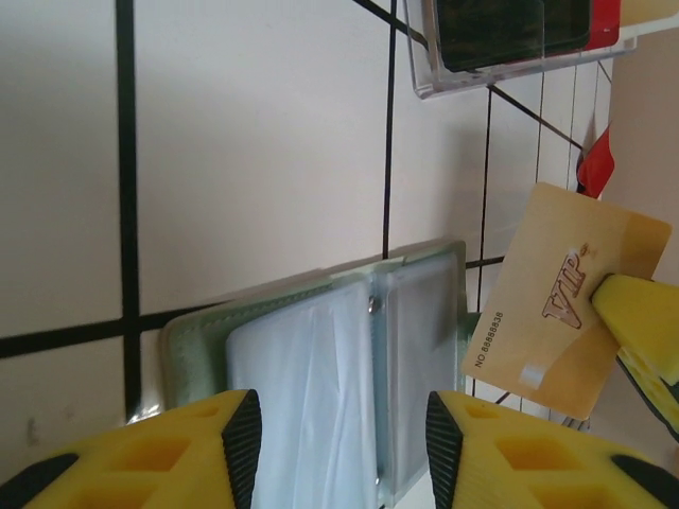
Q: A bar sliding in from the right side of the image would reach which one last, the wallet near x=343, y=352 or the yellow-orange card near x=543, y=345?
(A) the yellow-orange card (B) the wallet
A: B
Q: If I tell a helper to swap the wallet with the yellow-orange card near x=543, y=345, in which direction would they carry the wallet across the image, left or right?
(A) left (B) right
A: B
